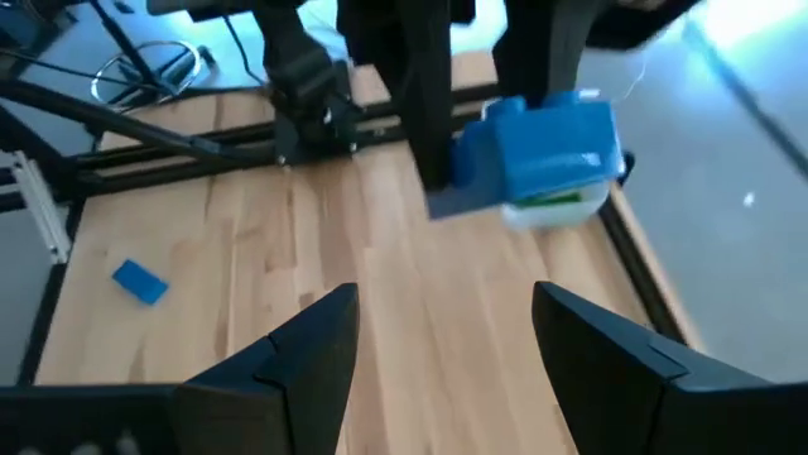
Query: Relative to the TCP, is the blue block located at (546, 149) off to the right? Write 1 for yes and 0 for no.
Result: 1
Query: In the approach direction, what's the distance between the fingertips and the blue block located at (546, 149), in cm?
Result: 1.0 cm
